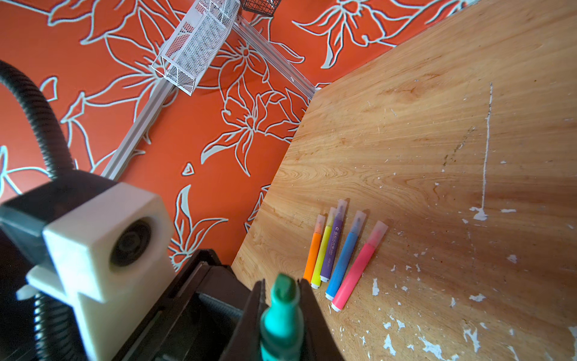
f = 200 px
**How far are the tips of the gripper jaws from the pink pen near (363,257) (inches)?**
9.0 inches

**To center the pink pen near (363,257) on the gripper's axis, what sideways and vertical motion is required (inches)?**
right by 4.6 inches, down by 5.4 inches

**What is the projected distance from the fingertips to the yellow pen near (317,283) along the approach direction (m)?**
0.159 meters

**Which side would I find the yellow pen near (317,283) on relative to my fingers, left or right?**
right

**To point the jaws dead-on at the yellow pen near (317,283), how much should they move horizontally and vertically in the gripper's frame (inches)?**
right by 2.4 inches, down by 8.3 inches

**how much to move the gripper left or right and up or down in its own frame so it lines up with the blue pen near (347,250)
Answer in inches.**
right by 4.1 inches, down by 5.9 inches

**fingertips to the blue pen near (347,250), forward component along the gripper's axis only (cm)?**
16.7 centimeters

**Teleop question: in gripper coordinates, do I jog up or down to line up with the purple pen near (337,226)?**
down

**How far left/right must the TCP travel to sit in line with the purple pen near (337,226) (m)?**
right by 0.101 meters

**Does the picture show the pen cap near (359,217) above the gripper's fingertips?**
yes

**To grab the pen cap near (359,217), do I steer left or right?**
right

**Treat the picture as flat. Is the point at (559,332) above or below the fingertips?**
below

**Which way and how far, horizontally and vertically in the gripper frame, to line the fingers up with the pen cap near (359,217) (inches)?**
right by 5.0 inches, down by 4.6 inches

